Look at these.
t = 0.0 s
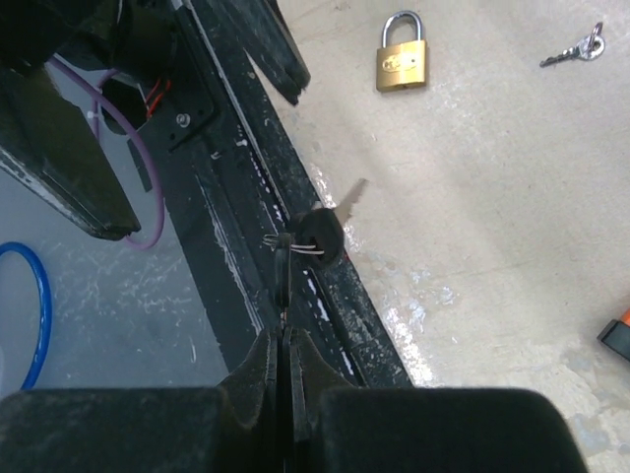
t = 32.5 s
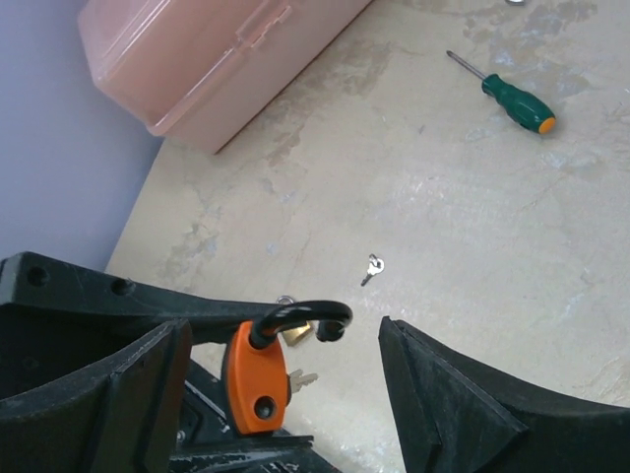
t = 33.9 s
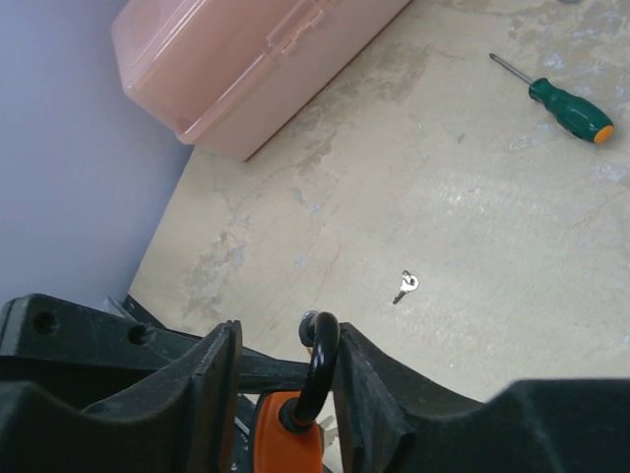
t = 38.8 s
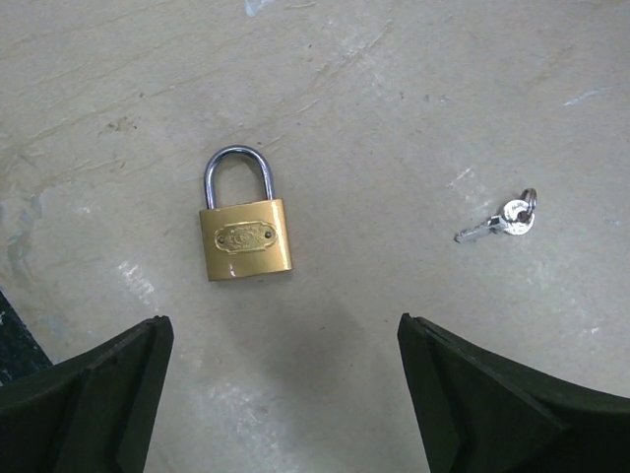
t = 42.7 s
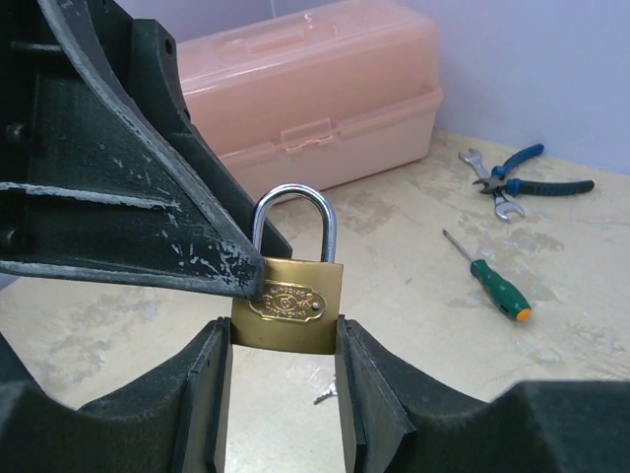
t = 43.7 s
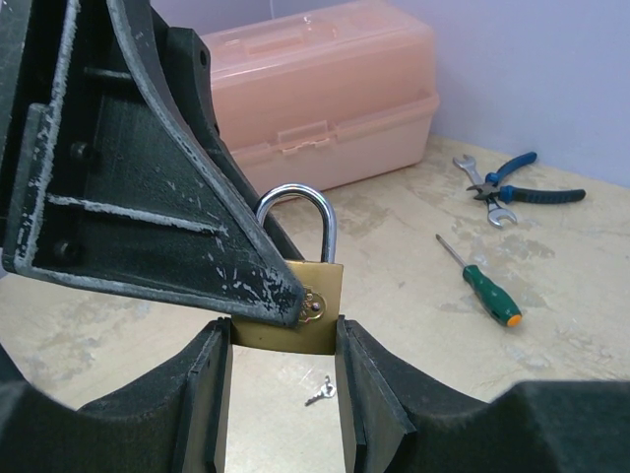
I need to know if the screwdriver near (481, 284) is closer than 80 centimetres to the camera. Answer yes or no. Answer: Yes.
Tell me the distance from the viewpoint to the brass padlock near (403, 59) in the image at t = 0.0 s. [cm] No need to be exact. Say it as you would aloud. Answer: Thirty-two centimetres.
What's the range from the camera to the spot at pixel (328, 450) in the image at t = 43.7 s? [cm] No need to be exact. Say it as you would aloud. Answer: Thirty-nine centimetres.
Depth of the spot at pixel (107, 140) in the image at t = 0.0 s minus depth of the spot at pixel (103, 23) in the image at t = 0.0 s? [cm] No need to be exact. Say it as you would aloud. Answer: Fourteen centimetres.
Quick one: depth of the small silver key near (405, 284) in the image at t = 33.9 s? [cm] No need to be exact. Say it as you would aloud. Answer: Forty-four centimetres.
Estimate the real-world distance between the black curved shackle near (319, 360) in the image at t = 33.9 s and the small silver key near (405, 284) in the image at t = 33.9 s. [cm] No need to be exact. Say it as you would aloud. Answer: Thirty-four centimetres.
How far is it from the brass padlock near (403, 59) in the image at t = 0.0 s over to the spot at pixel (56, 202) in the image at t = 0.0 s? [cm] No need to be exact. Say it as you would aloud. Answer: Twenty-eight centimetres.
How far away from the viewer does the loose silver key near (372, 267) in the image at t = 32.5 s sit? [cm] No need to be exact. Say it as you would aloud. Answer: Forty-seven centimetres.
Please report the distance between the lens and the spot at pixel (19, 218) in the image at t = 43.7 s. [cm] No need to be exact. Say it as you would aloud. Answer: Twelve centimetres.
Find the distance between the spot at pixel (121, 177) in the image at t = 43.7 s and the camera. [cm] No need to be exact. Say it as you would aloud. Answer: Thirteen centimetres.
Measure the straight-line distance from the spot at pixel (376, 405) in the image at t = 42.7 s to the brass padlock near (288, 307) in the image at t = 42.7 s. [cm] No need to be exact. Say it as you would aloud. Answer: Seven centimetres.
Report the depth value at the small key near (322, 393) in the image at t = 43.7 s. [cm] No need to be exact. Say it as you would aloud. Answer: Forty-three centimetres.
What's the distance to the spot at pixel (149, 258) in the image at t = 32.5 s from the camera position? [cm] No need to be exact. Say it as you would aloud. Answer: Sixty-eight centimetres.
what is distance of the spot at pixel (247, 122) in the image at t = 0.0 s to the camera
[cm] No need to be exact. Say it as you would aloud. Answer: Thirty-nine centimetres.
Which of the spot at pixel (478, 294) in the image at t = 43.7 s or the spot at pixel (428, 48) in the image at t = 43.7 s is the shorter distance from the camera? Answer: The spot at pixel (478, 294) in the image at t = 43.7 s.
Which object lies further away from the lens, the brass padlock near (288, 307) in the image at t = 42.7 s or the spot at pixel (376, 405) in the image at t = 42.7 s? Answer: The brass padlock near (288, 307) in the image at t = 42.7 s.
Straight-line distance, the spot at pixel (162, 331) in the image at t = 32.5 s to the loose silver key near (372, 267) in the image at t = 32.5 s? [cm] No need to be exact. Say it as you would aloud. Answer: Thirty-seven centimetres.
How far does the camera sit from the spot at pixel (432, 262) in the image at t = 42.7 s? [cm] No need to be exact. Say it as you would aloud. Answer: Fifty-four centimetres.
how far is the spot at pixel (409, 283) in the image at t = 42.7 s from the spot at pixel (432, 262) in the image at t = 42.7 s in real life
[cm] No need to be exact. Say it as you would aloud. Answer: Four centimetres.
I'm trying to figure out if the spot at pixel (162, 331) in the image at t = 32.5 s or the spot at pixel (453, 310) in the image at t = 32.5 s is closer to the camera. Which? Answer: The spot at pixel (162, 331) in the image at t = 32.5 s.
